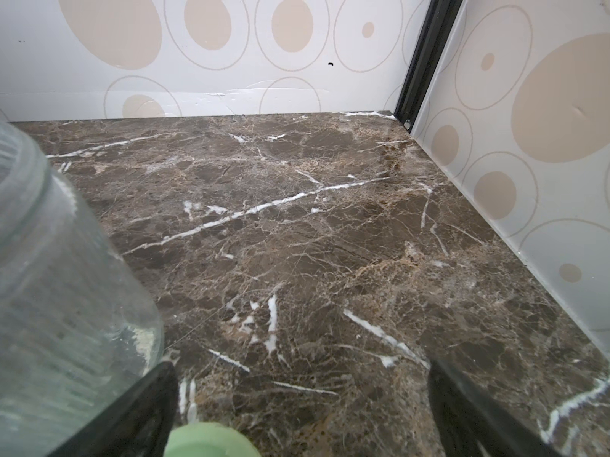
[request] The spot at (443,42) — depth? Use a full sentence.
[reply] The range from the camera to the spot at (443,42) is 37.9 cm.
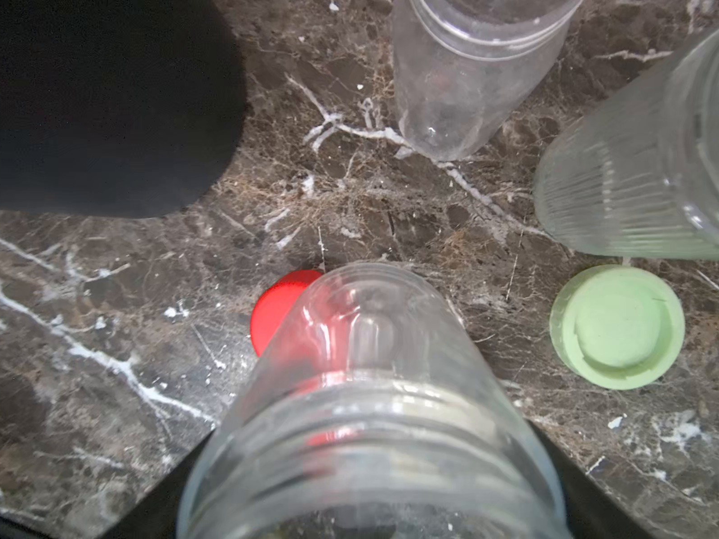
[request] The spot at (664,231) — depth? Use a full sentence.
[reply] The range from the camera to the spot at (664,231) is 10.9 cm.
